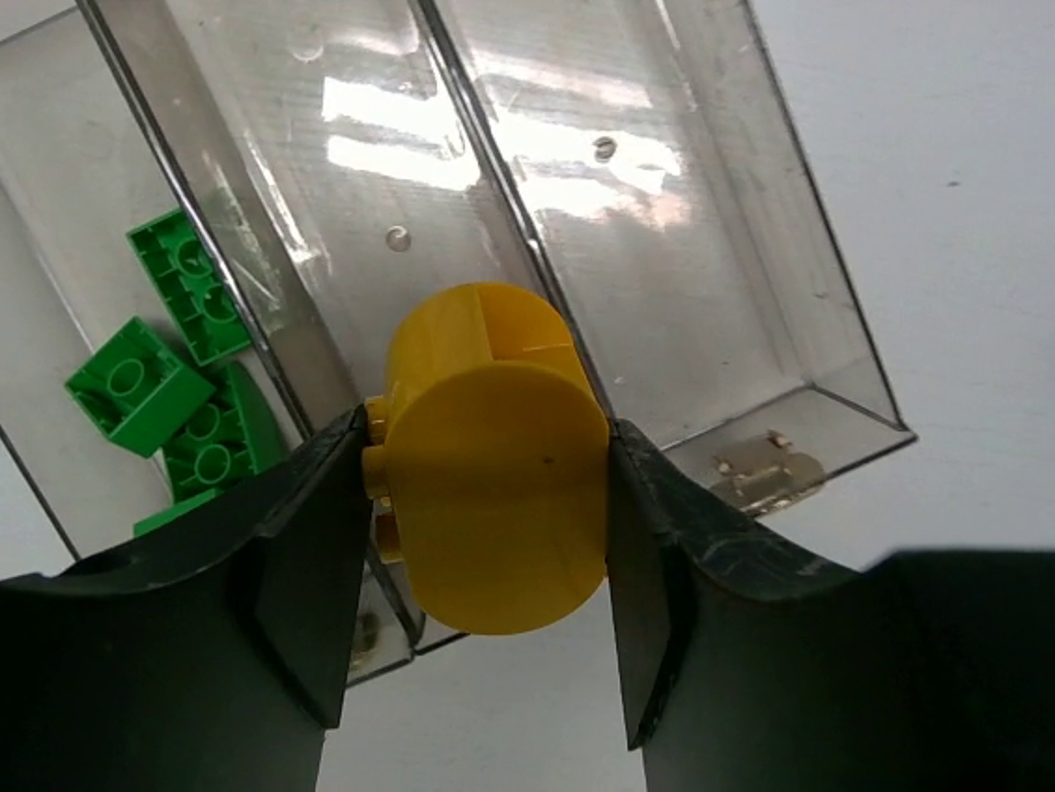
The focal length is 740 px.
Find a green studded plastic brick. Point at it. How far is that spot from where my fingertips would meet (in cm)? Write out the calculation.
Where the fingertips would meet: pixel (489, 433), depth ≈ 14.9 cm
Green studded plastic brick: pixel (139, 391), depth ≈ 23.0 cm
Forward = object depth − fingertip depth = 23.0 − 14.9 = 8.1 cm
Right of the fingertips ≈ -11.4 cm
Down from the fingertips ≈ -0.4 cm
Total distance = √(forward² + right² + down²) = √(8.1² + (-11.4)² + (-0.4)²) = 14.0 cm
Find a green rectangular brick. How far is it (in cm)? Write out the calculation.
Position in the image: (228, 441)
Edges: (165, 458), (267, 407)
Size in pixels = √((267 − 165)² + (458 − 407)²) = 114 px
Physical size ≈ 3.7 cm
Depth = focal length × physical size ÷ size in pixels = 740 × 3.7 ÷ 114 = 24.0 cm
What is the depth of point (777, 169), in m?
0.26
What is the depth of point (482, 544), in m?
0.13
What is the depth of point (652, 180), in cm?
25.6
